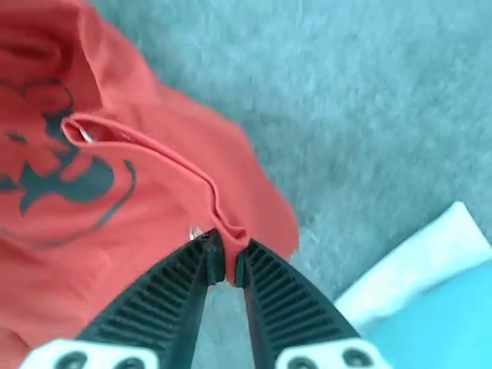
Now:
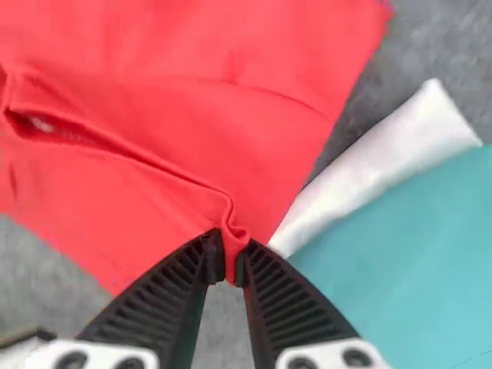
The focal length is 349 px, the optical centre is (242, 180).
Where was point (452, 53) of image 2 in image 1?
[472, 181]
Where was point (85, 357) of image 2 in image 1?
on the gripper
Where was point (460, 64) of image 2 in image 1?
[479, 190]
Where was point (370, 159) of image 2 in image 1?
[410, 267]
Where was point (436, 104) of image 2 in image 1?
[463, 225]
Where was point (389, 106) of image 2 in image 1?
[422, 221]
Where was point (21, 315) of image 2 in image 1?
out of view
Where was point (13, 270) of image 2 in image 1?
hidden
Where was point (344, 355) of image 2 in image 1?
on the gripper
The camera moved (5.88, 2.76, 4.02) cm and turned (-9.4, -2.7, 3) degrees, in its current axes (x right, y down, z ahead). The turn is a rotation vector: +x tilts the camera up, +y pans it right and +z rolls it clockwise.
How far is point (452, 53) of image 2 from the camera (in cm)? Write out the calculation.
In image 1: (472, 181)
Lens distortion: small
Without the rotation = (472, 181) rotated by (9.4, 2.7, -3) degrees = (499, 109)
Disparity in y = 109 − 53 = 56 px
Pixels from centre = 109 − 180 = -71 px
Depth = (focal length × move down − pixels from centre × move ahead) / disparity = (349 × 2.76 − (-71) × 4.02) / 56 = (963.24 − (-285.42)) / 56 = 1248.66 / 56 = 22.3 cm
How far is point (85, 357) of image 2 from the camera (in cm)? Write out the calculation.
In image 1: it moves with the camera, so can't triangulate
Depth ≈ 7.1 cm
